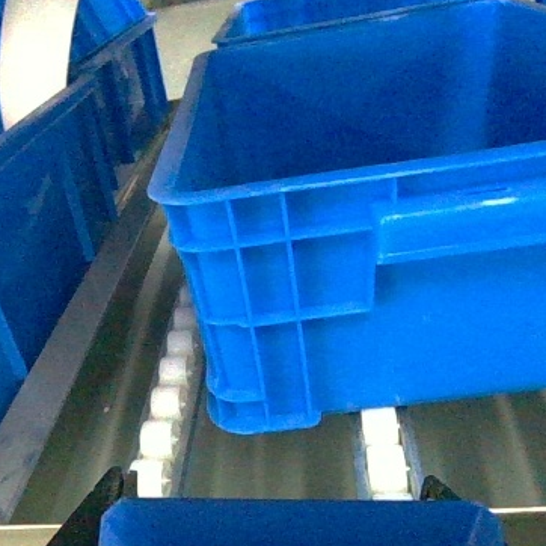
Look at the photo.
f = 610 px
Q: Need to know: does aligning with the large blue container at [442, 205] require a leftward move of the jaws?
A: No.
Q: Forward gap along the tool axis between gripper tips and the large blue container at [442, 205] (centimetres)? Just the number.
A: 19.9
